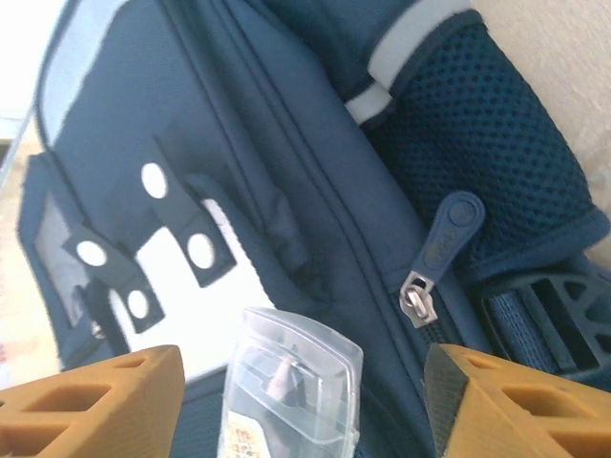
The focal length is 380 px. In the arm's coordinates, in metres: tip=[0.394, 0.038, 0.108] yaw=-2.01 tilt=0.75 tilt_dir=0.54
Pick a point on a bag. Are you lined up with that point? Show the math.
Bag: at (345, 164)
Going straight down, the gripper lands at: (331, 348)
Error right in the picture ~ -0.013 m (as if seen from straight overhead; perspective puts the point's pixel right of the landing spot)
Error up in the picture ~ 0.052 m
Picture right, in the arm's axes = (cos(yaw), sin(yaw)) = (cos(-2.01), sin(-2.01)) = (-0.425, -0.905)
Picture up, in the arm's axes = (-sin(yaw), cos(yaw)) = (0.905, -0.425)
Move = error right * picture right + error up * picture up = -0.013 * (-0.425, -0.905) + 0.052 * (0.905, -0.425) = (0.053, -0.010) m
Goal = tip + move = (0.394, 0.038) + (0.053, -0.010) = (0.447, 0.028) m
Length of the move = sqrt(0.053**2 + (-0.010)**2) = 0.054 m
Lined up (within 0.02 m)? 0.054 >= 0.02, so no
